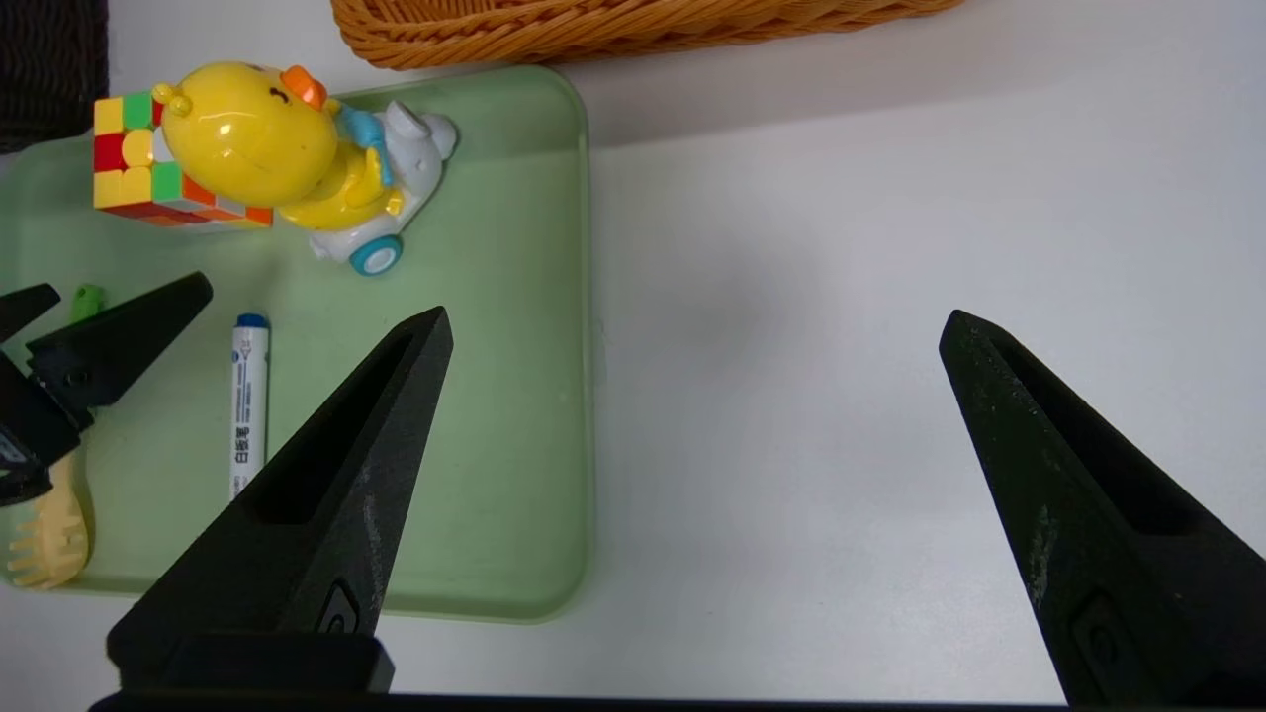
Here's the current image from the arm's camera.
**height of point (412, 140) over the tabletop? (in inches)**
1.5in.

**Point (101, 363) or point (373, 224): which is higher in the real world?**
Point (101, 363).

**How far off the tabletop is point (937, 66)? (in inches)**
0.0in.

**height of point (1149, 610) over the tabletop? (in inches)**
8.2in.

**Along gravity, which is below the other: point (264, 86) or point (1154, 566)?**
Point (264, 86).

